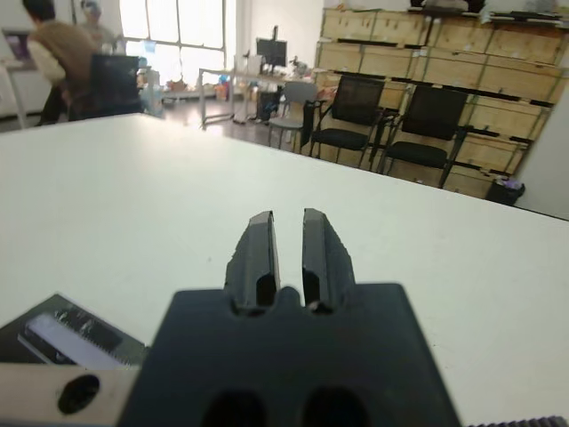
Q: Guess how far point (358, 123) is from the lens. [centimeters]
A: Approx. 249.3 centimeters
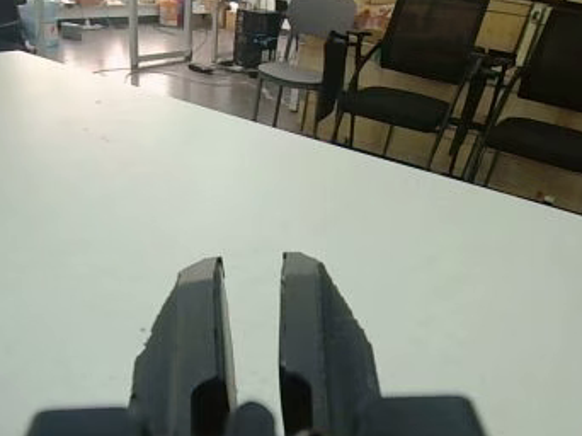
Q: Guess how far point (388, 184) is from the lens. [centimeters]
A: Approx. 56.0 centimeters
